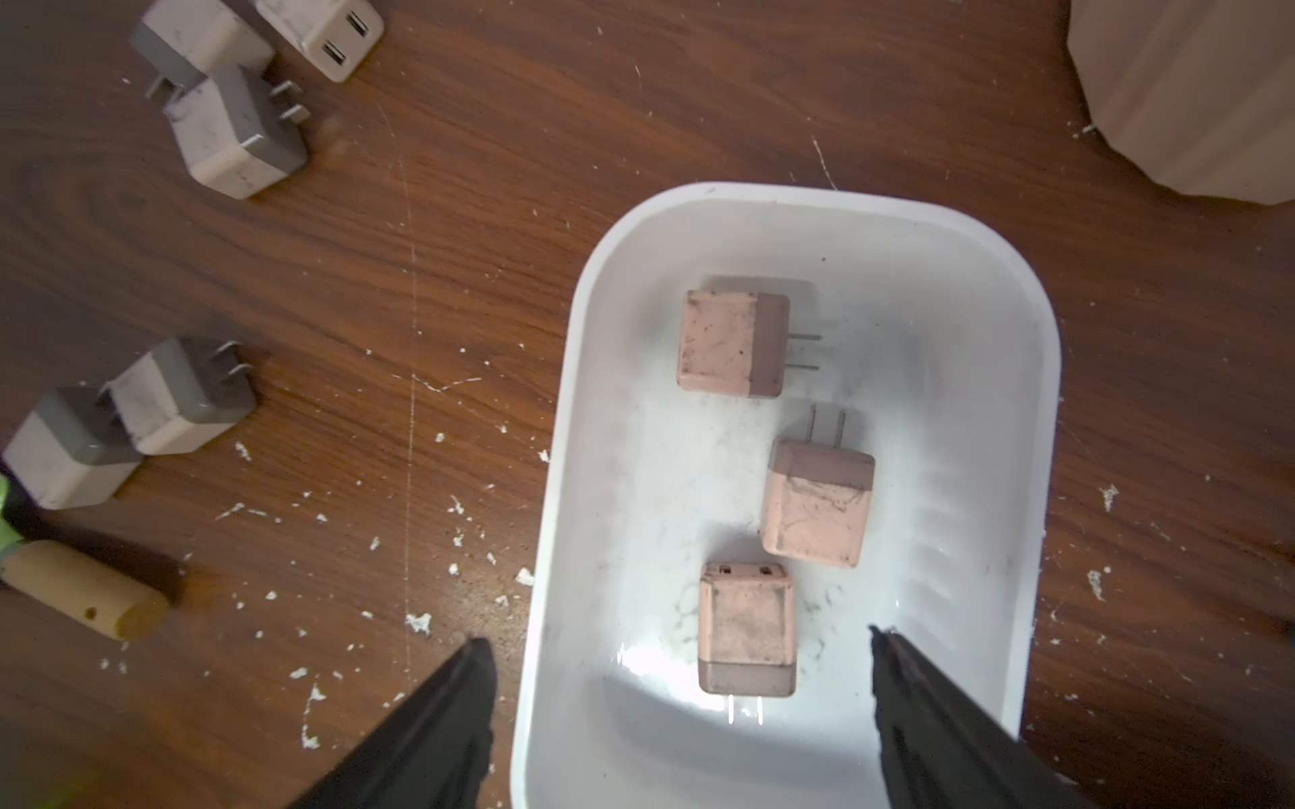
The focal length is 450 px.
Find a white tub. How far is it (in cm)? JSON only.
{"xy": [919, 296], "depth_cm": 19.7}
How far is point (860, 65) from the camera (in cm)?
21.8
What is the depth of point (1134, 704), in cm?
20.1
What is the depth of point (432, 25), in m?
0.242
